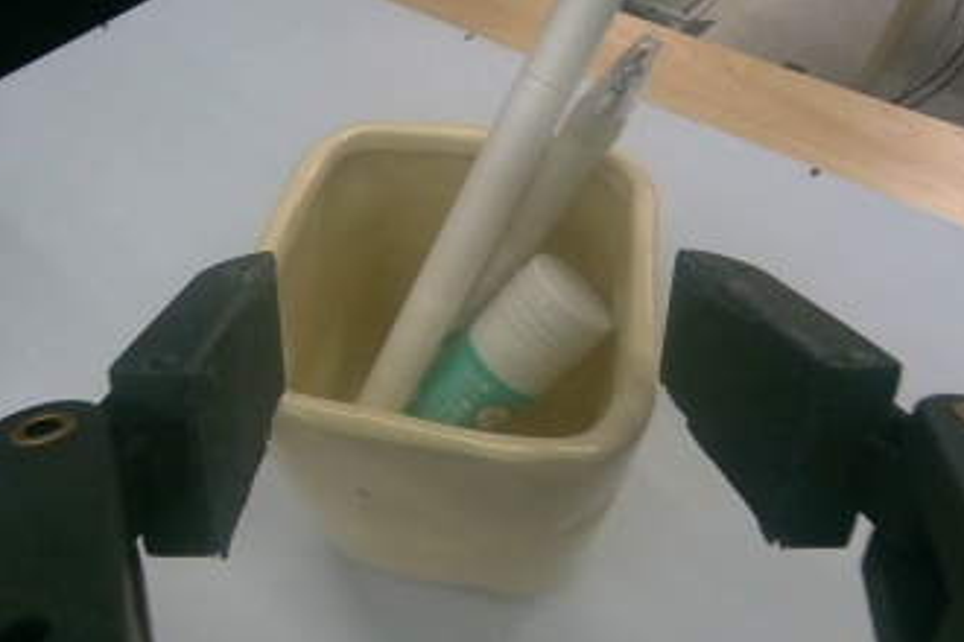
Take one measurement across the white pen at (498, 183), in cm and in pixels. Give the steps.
Physical span ≈ 1.2 cm
Edge pixels: (472, 170), (521, 195)
Apparent span = √((521 − 472)² + (195 − 170)²) = 55 px
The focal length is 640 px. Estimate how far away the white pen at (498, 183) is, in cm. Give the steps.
Depth = focal length × physical span / apparent span = 640 × 1.2 / 55 = 14.0 cm
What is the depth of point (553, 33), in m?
0.13
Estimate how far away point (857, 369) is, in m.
0.07
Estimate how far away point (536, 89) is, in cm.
13.3
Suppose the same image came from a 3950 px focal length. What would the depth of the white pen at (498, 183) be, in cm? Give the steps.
Depth = focal length × physical span / apparent span = 3950 × 1.2 / 55 = 86.2 cm
